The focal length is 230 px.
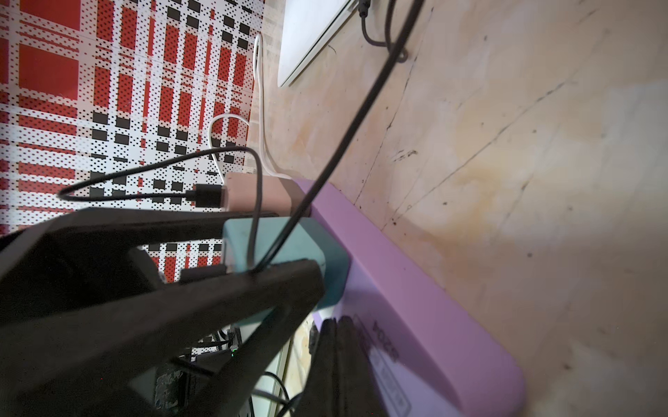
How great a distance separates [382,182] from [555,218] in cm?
6.5

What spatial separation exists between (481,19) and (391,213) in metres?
0.072

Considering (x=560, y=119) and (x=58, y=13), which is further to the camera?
(x=58, y=13)

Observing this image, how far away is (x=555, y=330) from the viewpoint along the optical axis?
59 mm

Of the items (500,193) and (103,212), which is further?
(103,212)

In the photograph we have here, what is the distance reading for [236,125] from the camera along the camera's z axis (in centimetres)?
59.3

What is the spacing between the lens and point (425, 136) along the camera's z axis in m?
0.095

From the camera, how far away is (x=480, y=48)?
0.079m

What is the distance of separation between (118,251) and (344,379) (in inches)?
4.17

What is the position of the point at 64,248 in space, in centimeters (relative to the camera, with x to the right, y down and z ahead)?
(-10.6, 1.6, 9.1)

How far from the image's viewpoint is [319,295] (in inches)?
3.65

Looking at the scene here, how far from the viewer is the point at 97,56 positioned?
0.446m

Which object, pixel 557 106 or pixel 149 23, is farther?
pixel 149 23

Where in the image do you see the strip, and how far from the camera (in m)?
(415, 306), 0.079 m

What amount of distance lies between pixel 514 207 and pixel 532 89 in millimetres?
31

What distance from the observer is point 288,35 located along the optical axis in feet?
0.869

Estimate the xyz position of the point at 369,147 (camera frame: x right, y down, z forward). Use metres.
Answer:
(0.017, -0.029, 0.124)

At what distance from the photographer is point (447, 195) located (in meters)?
0.085
